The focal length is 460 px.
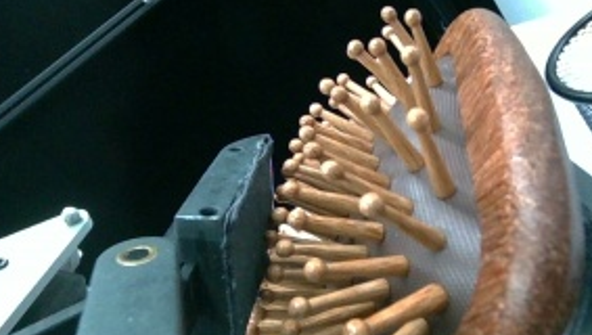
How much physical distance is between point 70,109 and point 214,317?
124.6cm

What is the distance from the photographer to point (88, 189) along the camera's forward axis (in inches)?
48.59

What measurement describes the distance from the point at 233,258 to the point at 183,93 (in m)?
1.28

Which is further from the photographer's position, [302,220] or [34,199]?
[34,199]

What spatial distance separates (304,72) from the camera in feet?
4.77

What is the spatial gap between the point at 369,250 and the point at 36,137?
1258mm

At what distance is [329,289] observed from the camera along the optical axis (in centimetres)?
8.3

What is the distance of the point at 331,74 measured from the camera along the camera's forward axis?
4.905 ft

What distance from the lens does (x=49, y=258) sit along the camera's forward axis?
0.524 ft

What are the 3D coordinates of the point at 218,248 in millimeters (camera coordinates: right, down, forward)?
(-12, 13, 76)

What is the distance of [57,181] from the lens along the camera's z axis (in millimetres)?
1203

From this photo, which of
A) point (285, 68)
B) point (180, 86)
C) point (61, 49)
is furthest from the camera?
point (285, 68)

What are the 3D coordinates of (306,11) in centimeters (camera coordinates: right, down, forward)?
(3.6, -50.2, 144.0)

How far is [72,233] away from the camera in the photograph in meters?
0.17

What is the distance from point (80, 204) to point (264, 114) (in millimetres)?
552

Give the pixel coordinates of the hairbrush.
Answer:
[517, 237]

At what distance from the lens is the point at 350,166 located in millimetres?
93

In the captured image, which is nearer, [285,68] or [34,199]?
[34,199]
